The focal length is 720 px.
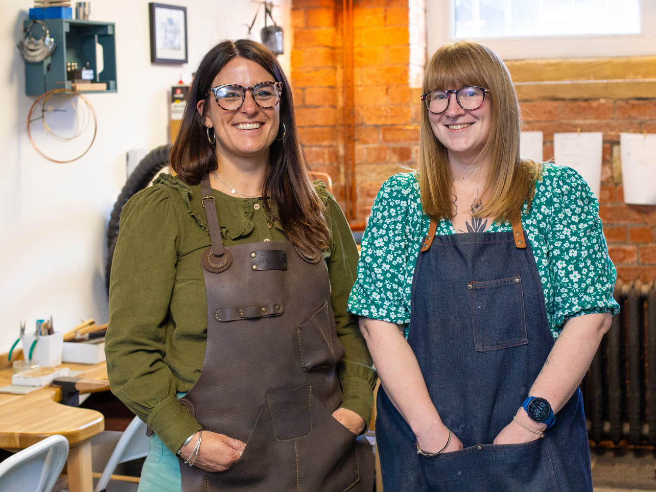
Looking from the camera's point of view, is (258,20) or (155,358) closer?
(155,358)

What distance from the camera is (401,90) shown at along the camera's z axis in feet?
12.6

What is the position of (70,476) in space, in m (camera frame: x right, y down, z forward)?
(-0.73, 0.65, 2.04)

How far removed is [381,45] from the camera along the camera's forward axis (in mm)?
3881

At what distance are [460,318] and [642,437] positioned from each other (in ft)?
8.66

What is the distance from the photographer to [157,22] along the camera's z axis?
9.93 feet

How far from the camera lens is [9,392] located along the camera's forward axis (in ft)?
7.39

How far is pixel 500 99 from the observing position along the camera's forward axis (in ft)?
5.09

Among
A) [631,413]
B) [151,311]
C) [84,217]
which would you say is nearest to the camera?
[151,311]

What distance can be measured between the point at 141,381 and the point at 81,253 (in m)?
1.42

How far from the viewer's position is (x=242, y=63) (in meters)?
1.62

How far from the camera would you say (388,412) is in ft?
5.37

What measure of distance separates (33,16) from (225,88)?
4.02 feet

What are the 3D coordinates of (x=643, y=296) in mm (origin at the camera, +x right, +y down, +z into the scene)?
(1539, 247, 3536)

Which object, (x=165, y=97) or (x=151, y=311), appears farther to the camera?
(x=165, y=97)

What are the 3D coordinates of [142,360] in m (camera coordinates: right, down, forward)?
(-0.38, 0.23, 1.48)

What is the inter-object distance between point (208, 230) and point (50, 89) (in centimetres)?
125

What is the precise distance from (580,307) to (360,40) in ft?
8.93

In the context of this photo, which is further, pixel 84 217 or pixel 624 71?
pixel 624 71

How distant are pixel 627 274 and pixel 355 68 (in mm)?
1800

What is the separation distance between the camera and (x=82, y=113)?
8.92ft

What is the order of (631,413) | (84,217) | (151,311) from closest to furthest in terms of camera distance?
(151,311) < (84,217) < (631,413)

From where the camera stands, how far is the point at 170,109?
3138 millimetres
